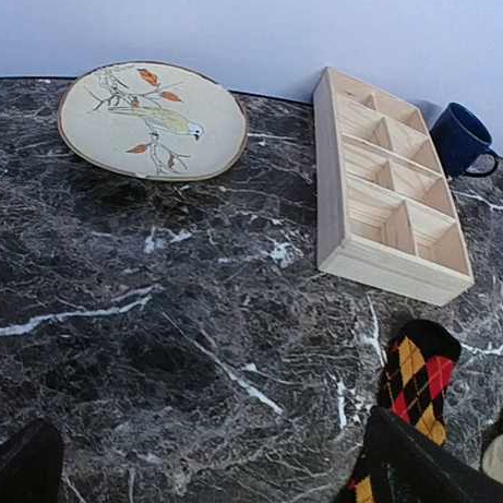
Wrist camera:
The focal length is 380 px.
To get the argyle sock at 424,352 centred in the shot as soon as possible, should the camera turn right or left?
right
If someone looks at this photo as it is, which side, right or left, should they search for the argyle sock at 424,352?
right
